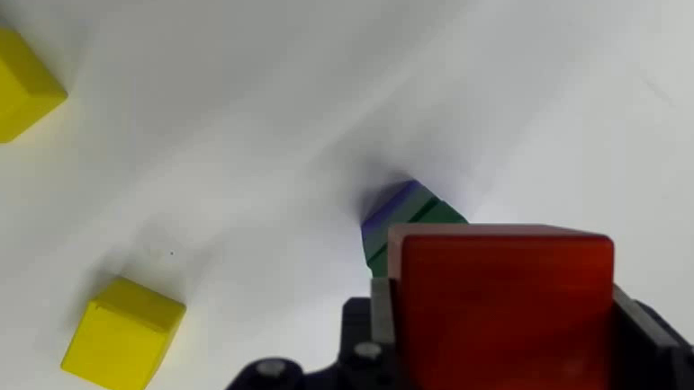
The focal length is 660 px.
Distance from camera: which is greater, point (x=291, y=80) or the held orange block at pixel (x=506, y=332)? Point (x=291, y=80).
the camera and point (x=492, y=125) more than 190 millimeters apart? Yes.
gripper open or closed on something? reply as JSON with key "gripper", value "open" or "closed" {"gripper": "closed"}
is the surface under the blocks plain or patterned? It's plain white, with just soft shadows and a few faint marks.
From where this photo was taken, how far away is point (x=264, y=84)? Around 408 millimeters.
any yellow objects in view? Yes, there are yellow blocks on the left side.
